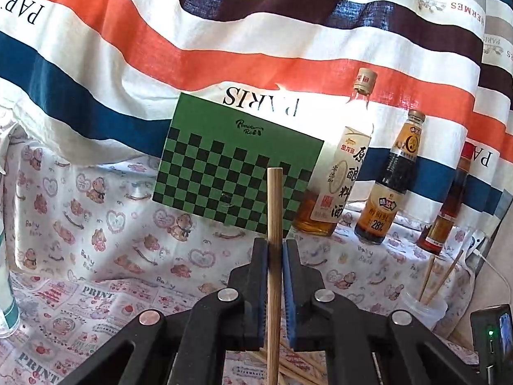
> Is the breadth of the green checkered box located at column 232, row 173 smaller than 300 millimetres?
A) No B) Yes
B
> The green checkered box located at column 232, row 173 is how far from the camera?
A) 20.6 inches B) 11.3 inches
B
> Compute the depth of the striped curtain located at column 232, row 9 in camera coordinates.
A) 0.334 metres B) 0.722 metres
A
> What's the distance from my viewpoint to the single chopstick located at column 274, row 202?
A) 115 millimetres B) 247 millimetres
A
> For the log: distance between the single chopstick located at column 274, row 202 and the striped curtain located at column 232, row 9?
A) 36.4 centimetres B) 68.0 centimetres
A
